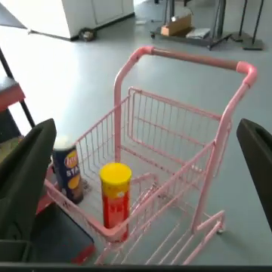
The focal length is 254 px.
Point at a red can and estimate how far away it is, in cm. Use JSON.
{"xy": [114, 200], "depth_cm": 54.3}
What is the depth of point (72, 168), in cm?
68.3
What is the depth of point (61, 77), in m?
2.87
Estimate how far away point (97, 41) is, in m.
3.62
